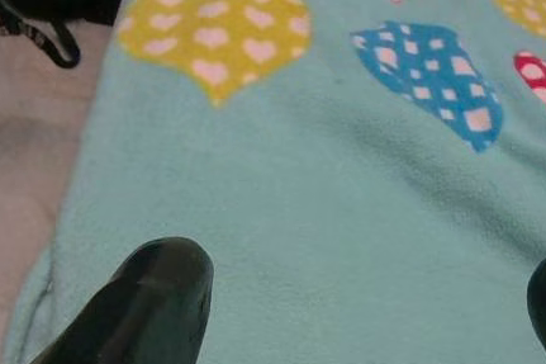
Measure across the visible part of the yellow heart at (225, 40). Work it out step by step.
True size ≈ 12.1 cm
Edge pixels: (126, 51), (310, 32)
Size in the image = √((310 - 126)² + (51 - 32)²) = 185 px
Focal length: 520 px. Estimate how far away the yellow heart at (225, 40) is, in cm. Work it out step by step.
Depth = focal length × true size / size in the image = 520 × 12.1 / 185 = 34.0 cm
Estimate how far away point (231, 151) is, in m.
0.282
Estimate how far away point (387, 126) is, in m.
0.324
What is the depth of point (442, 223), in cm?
29.7
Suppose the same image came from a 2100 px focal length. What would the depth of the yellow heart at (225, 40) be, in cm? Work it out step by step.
Depth = focal length × true size / size in the image = 2100 × 12.1 / 185 = 137.4 cm
